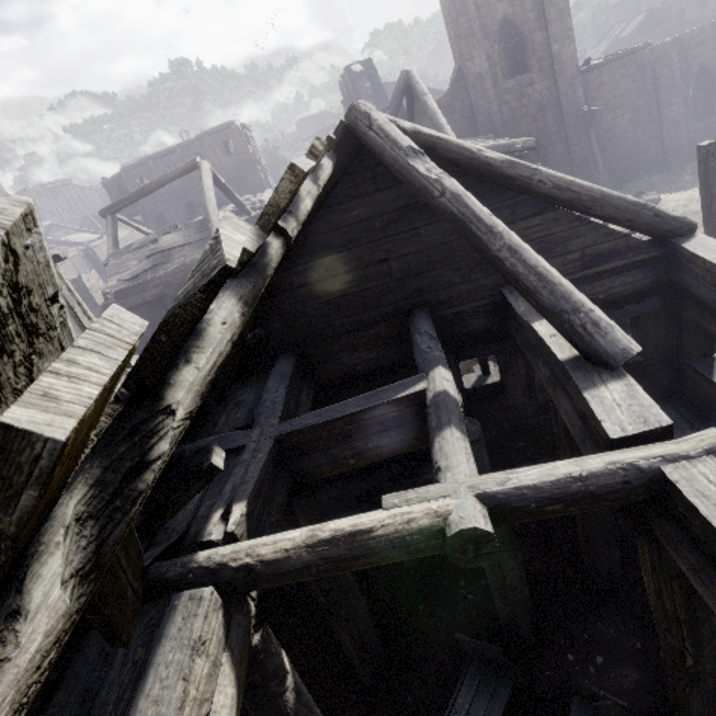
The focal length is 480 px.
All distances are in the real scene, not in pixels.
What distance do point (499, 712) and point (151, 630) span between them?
5.36 metres

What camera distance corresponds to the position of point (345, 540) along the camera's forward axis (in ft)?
13.3

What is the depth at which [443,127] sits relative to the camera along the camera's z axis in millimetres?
16958

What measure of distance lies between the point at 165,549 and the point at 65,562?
155 inches

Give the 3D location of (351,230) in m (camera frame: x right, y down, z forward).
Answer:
(-0.11, -2.01, 7.49)

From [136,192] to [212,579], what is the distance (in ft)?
66.3

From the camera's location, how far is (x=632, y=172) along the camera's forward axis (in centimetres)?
2796

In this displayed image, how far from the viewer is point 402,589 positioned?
955 centimetres

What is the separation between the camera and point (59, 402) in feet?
2.53

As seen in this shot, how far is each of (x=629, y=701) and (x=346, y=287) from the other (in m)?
7.09

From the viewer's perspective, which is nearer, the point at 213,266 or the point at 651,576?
the point at 213,266

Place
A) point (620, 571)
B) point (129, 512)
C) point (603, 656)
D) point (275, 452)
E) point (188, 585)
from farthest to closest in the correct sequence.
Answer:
point (620, 571) → point (603, 656) → point (275, 452) → point (188, 585) → point (129, 512)

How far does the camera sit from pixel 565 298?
200 inches

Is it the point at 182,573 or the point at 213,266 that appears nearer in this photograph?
the point at 213,266

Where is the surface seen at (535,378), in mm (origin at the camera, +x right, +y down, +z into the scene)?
(3219, 352, 8815)

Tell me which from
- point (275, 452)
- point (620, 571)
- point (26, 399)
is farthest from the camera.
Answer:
point (620, 571)

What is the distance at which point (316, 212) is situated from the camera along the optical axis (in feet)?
23.9

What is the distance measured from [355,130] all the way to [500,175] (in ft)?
7.20

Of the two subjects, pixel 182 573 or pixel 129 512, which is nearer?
pixel 129 512

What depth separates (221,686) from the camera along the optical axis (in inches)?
148

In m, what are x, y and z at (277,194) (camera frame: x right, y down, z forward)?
(-0.48, -0.98, 2.84)

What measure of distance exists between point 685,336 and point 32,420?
30.5 feet

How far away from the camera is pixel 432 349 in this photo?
21.5 feet
